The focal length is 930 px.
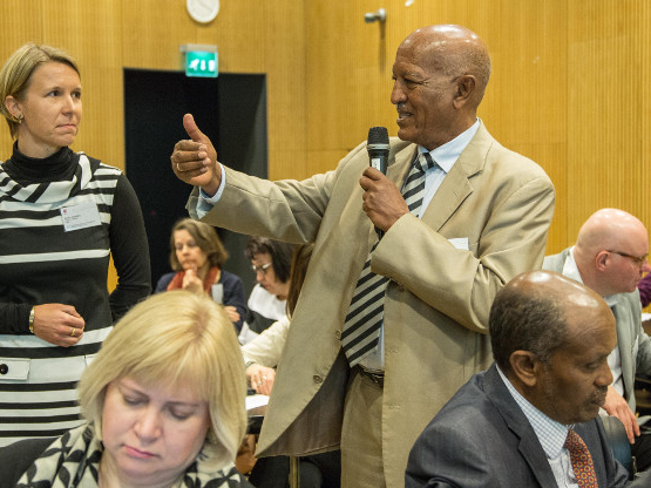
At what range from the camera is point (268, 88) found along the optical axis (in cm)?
937

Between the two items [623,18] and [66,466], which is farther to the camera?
[623,18]

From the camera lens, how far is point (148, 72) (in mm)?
9233

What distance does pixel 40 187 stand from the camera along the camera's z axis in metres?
2.31

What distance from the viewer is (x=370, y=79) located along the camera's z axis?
871cm

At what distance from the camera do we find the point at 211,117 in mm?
9674

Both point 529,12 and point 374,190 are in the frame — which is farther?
point 529,12

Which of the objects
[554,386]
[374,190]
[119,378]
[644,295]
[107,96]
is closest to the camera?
[119,378]

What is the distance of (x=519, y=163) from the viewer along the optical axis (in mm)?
2241

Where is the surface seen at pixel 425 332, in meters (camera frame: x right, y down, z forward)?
(0.23, 0.21, 2.16)

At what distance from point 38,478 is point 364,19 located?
7702 millimetres

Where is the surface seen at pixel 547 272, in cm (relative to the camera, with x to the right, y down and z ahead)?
(44, 6, 184)

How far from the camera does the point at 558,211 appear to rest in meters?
7.21

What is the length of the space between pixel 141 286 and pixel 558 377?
120 centimetres

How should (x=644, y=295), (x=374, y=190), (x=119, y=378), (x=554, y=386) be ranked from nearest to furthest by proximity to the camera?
1. (x=119, y=378)
2. (x=554, y=386)
3. (x=374, y=190)
4. (x=644, y=295)

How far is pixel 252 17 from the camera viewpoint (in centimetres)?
926

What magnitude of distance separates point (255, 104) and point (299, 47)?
29.3 inches

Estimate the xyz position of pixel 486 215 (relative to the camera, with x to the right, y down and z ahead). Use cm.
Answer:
(38, -7, 220)

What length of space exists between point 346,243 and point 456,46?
0.55 metres

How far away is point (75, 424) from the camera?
7.62 ft

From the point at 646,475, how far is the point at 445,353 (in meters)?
0.86

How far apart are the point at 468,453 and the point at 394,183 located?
775mm
